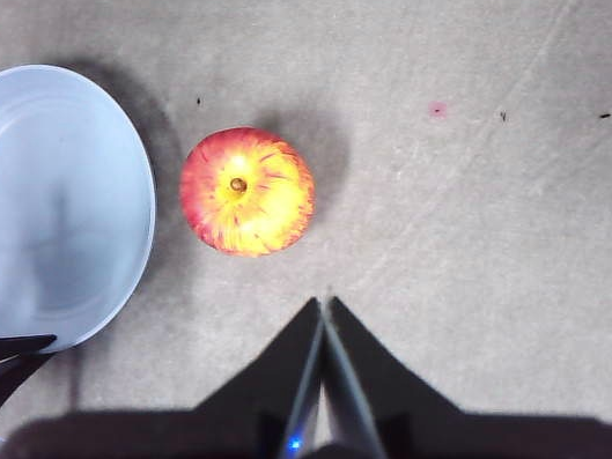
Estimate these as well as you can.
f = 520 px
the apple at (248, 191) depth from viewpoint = 11.2 in
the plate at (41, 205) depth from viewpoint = 15.9 in
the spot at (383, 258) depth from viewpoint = 12.8 in
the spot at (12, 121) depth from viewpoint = 15.6 in
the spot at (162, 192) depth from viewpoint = 14.6 in
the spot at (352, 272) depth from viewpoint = 13.0 in
